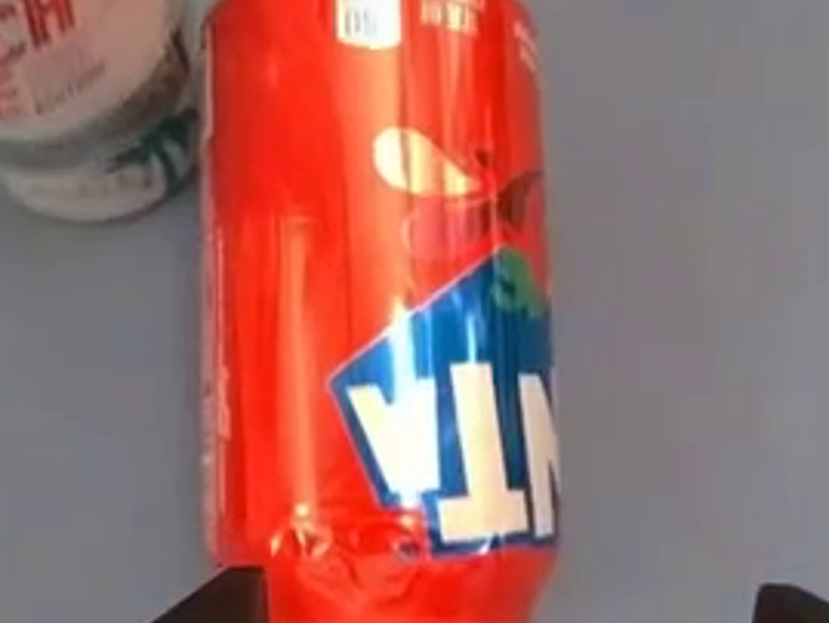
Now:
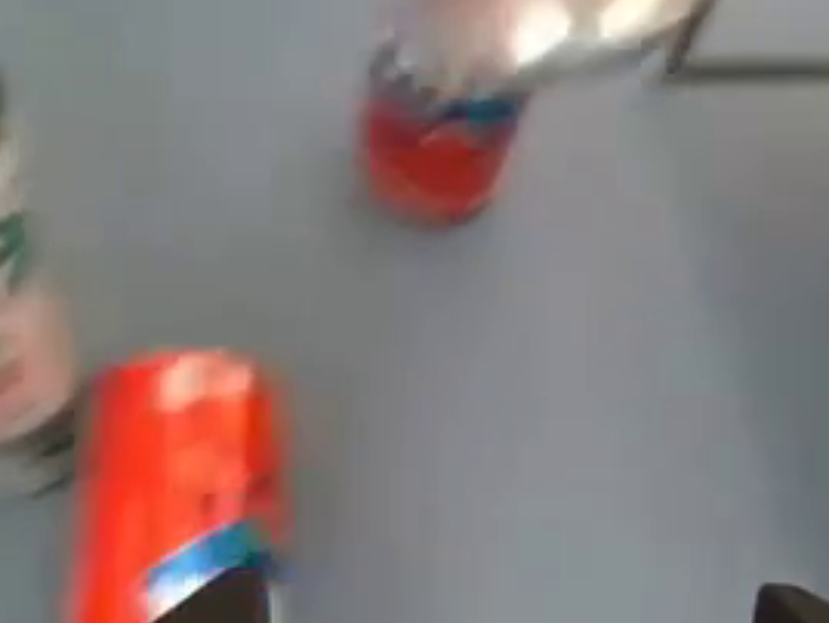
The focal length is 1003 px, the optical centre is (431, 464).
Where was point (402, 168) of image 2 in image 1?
out of view
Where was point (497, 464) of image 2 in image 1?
out of view
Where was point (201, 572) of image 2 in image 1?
[428, 364]
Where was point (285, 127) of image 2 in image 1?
out of view
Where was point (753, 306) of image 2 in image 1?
out of view
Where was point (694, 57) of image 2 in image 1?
out of view
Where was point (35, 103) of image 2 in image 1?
out of view
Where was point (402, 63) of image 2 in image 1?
out of view
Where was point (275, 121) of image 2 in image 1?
out of view
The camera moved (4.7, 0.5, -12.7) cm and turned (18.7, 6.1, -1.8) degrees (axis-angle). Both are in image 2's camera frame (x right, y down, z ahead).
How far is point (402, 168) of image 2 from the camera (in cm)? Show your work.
Match in image 1: out of view, so can't triangulate
Depth: about 40.3 cm
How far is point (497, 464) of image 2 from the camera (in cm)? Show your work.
Match in image 1: out of view, so can't triangulate
Depth: about 38.2 cm
